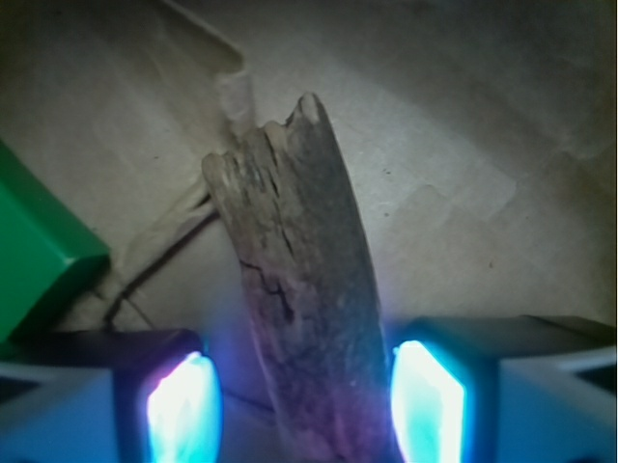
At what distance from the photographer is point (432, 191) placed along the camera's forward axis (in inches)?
2.65

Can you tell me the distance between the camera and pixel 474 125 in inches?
2.63

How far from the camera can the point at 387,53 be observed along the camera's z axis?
6.3cm

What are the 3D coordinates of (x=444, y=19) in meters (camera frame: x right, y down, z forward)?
(0.032, -0.045, 0.063)

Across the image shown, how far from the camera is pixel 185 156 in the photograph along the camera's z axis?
0.201 feet

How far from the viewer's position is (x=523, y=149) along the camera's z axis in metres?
0.068

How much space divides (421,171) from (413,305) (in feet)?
0.094

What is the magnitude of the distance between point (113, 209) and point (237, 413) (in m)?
0.048

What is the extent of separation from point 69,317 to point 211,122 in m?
0.047

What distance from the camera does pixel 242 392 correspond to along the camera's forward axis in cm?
6.5

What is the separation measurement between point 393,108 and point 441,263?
0.112 ft

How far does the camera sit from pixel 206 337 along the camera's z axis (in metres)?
0.064

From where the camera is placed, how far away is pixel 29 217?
47 mm

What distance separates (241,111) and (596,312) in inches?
3.78

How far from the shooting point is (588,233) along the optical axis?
70 mm

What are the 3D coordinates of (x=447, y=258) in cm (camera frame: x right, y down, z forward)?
(3.3, 0.5, 6.7)

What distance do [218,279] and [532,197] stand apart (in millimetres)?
72

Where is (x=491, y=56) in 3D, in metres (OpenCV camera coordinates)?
(0.042, -0.039, 0.064)
